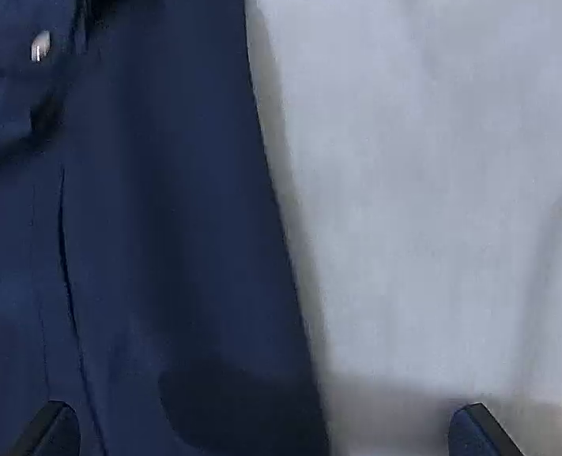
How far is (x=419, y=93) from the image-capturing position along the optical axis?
114mm

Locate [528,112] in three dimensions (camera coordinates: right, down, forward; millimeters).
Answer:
(57, -28, 100)

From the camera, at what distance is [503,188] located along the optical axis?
99 mm

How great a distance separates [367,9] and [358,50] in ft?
0.05

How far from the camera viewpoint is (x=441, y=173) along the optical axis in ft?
0.35

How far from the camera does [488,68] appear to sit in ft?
0.35

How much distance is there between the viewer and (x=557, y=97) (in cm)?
9.8

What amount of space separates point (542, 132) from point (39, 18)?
248mm

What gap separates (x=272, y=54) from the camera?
14.2 cm

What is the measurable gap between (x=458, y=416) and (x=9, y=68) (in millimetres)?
255

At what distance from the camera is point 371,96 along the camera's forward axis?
0.12m

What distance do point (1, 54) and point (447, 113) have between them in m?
0.25

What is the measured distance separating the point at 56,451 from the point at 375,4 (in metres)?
0.14

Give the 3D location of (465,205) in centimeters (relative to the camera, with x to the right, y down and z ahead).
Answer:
(4.1, -0.5, 10.3)

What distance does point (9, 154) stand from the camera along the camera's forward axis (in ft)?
0.64

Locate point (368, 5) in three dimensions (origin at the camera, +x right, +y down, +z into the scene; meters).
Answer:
(0.025, -0.065, 0.129)

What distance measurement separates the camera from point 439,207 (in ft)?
0.35
